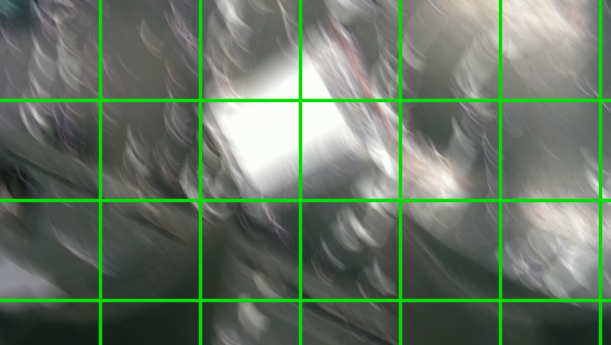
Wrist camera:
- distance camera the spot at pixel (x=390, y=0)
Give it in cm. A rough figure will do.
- 27 centimetres
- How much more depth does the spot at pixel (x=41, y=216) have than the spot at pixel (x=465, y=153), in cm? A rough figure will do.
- 19 centimetres
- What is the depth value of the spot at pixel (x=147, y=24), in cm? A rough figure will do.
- 35 centimetres
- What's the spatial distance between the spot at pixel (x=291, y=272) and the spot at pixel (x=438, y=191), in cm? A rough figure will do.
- 14 centimetres
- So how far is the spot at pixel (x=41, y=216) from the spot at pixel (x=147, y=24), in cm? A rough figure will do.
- 25 centimetres
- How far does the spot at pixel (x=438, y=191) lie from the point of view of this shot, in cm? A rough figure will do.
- 28 centimetres
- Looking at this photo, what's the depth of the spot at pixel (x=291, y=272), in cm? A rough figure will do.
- 35 centimetres
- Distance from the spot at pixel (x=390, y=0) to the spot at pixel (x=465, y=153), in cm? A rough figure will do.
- 11 centimetres
